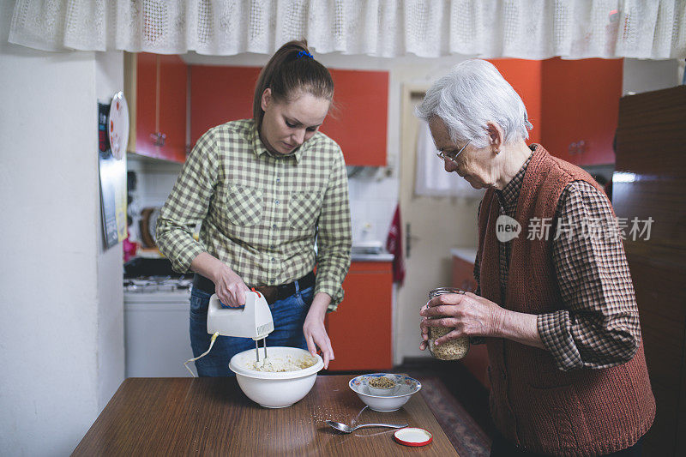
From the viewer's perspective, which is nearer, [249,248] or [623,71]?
[249,248]

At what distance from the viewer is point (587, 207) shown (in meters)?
0.98

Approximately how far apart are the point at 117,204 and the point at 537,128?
103 inches

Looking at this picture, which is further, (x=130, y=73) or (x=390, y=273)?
(x=390, y=273)

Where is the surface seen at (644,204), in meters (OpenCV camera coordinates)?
(1.09, -0.09, 1.88)

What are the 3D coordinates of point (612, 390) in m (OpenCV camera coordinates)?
(0.55, 0.33, 1.07)

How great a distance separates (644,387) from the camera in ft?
3.66

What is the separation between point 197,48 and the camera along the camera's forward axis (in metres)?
1.55

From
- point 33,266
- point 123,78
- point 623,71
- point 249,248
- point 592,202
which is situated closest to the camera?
point 592,202

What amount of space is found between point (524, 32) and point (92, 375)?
1818 mm

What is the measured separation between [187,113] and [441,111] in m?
2.86

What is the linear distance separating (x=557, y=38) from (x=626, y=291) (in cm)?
90

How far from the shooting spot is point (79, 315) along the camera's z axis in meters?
1.82

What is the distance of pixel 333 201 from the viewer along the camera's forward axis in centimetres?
160

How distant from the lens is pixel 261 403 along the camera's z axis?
3.90 feet

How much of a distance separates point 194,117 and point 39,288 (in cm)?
205

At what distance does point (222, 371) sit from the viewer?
59.0 inches

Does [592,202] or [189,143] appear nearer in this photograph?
[592,202]

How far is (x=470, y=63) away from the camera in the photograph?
1.10 m

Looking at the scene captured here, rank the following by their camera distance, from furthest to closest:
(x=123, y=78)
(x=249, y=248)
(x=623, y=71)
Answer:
(x=623, y=71) → (x=123, y=78) → (x=249, y=248)

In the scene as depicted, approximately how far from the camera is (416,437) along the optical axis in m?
1.06

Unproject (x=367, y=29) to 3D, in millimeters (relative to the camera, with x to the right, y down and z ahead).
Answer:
(72, -589, 1550)

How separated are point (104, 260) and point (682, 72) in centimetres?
250
